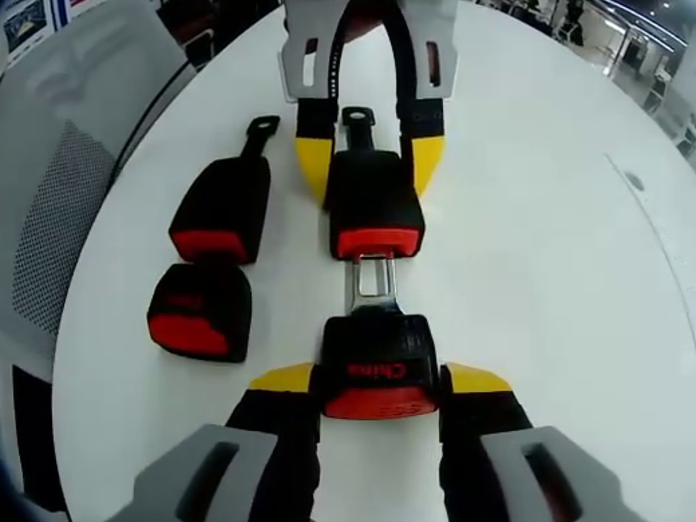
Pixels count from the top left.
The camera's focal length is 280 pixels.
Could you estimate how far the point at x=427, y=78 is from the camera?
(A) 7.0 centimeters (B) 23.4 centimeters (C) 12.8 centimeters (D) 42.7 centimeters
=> C
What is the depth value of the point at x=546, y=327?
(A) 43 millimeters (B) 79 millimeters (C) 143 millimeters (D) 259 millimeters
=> C
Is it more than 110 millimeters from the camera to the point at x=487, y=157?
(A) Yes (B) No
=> A
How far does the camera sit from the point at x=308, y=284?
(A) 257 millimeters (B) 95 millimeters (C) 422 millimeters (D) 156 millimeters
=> D
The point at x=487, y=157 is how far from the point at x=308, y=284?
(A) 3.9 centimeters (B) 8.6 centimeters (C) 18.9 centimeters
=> C
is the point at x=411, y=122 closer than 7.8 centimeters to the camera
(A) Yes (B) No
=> B
